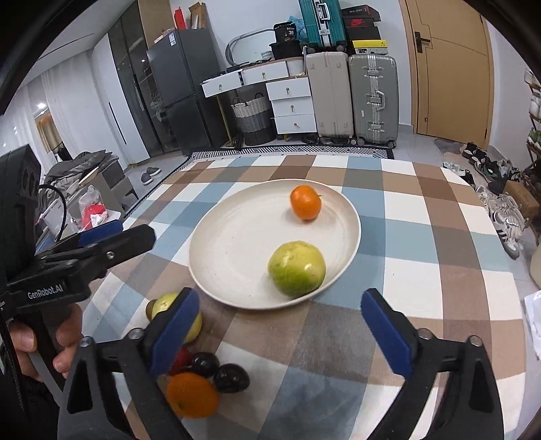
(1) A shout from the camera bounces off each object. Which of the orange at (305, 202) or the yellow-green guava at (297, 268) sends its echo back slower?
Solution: the orange
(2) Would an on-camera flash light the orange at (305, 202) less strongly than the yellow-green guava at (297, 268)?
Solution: yes
